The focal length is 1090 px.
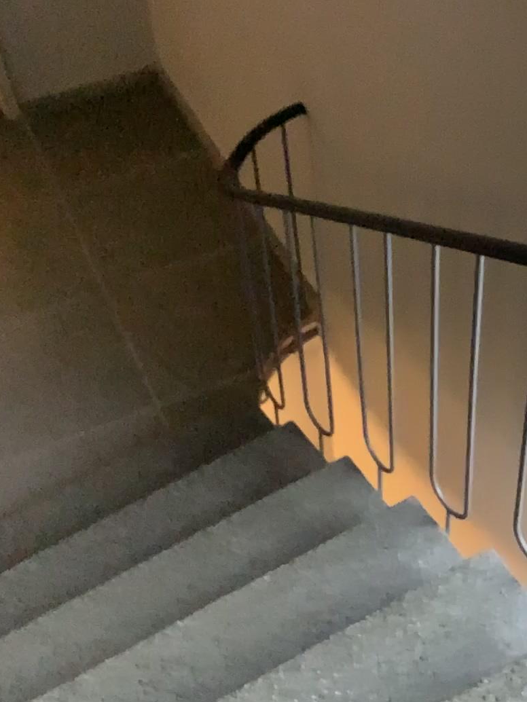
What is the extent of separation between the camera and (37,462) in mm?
3696

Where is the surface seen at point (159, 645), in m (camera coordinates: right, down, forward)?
(-0.24, 0.68, 2.52)

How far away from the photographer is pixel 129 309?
4208 mm

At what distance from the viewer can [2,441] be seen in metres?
3.80

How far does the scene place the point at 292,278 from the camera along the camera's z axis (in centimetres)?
301

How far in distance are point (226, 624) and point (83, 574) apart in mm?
643

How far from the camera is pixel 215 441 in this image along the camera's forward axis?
3580 millimetres

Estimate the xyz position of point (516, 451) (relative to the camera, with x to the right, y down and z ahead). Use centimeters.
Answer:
(63, 25, 266)

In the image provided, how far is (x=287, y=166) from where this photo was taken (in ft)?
12.0

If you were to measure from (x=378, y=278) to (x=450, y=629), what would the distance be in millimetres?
934

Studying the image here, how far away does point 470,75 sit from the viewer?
2268 millimetres

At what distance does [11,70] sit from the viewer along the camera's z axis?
5.00m

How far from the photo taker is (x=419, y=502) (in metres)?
2.70

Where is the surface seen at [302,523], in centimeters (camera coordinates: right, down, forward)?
(10, 45, 286)
